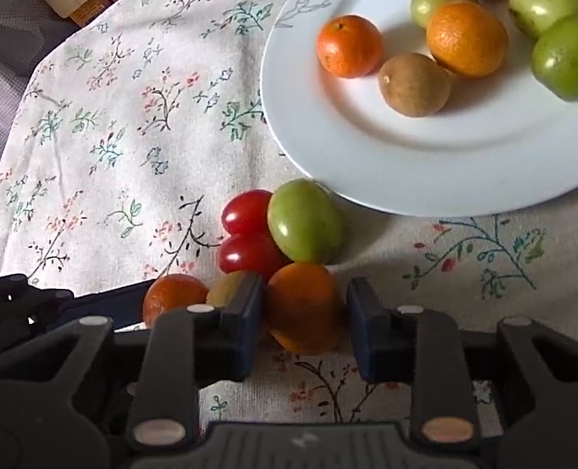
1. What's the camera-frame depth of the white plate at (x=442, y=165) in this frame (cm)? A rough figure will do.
17 centimetres
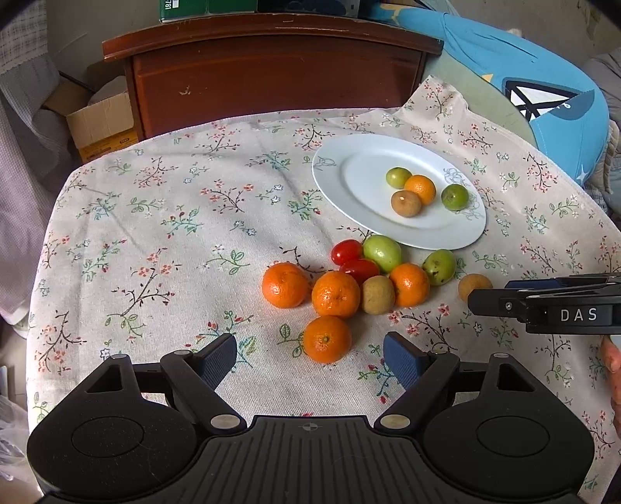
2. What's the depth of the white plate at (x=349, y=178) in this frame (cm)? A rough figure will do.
30 centimetres
